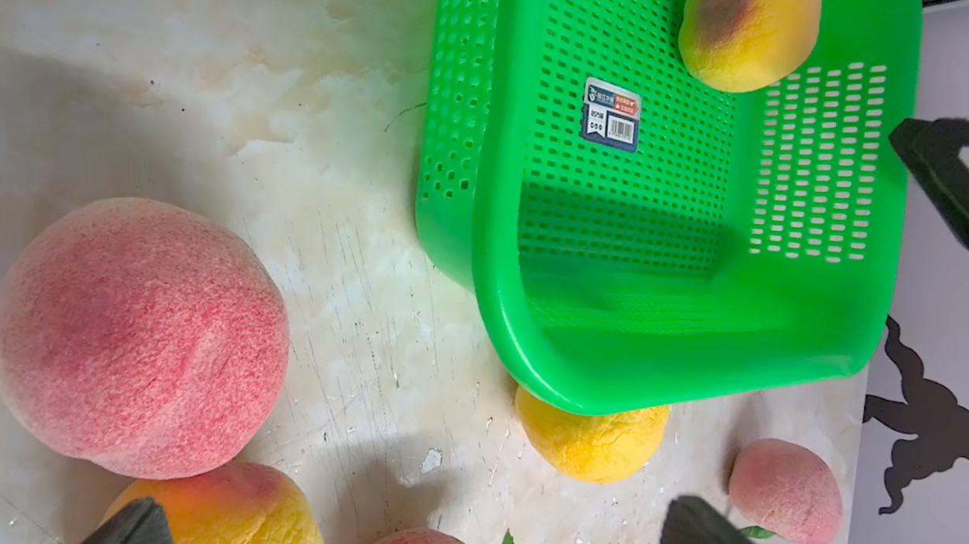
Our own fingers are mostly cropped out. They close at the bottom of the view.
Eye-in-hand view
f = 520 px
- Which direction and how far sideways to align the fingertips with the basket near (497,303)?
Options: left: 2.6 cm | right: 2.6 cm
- right: 2.6 cm
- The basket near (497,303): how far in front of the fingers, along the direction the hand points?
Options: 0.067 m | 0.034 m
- 0.067 m
